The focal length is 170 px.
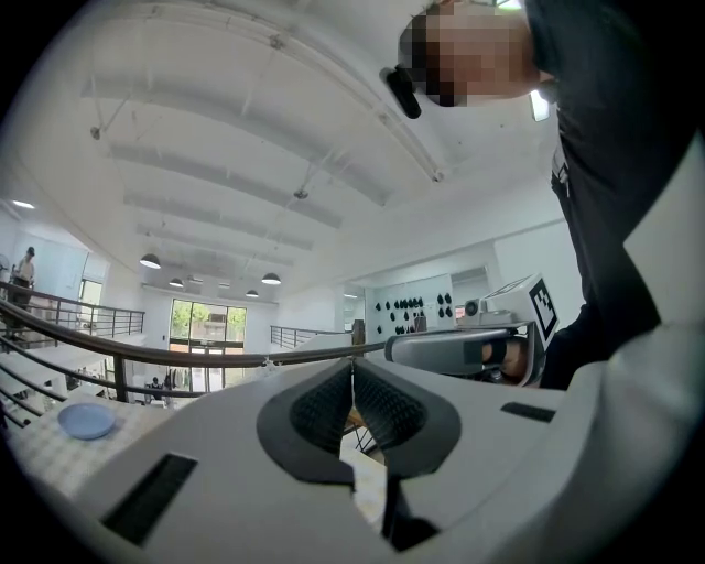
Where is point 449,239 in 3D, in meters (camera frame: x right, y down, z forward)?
(1.459, -0.576, 2.207)

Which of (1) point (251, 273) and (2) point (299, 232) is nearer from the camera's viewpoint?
(2) point (299, 232)

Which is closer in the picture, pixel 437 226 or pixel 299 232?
pixel 437 226

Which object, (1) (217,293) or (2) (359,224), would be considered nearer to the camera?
(2) (359,224)

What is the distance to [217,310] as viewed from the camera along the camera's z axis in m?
6.069

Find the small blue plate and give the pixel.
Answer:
(85, 419)

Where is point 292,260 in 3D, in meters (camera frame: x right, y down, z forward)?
(-2.173, -0.686, 6.047)

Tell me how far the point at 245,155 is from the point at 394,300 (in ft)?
16.339

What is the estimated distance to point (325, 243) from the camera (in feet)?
15.704

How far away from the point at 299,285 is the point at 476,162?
5.611 metres

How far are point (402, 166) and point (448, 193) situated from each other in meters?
0.877

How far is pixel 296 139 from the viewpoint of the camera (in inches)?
77.59

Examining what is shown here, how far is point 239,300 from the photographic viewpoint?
20.395 ft

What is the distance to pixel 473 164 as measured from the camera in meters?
1.952

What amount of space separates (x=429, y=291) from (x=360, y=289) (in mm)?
2263

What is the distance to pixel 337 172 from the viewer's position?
2466mm

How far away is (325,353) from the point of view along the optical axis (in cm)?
120.8

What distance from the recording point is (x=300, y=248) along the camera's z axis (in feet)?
16.399
